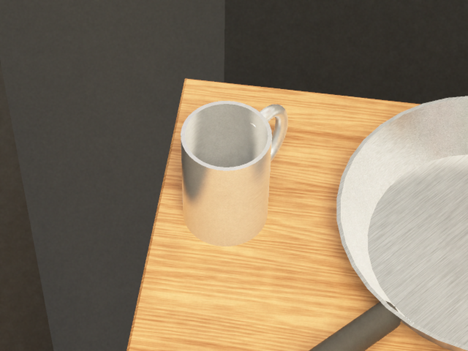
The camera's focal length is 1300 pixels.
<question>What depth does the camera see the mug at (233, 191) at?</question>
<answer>Roughly 941 millimeters.</answer>
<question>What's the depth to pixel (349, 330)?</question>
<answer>Roughly 890 millimeters.</answer>
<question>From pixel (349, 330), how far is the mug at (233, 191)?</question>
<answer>Roughly 134 millimeters.</answer>
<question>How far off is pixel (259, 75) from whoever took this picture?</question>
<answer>Roughly 1583 millimeters.</answer>
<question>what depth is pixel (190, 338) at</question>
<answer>Roughly 943 millimeters.</answer>
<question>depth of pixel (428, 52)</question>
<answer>Roughly 1514 millimeters.</answer>
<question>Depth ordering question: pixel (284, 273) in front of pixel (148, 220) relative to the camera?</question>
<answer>Yes.</answer>
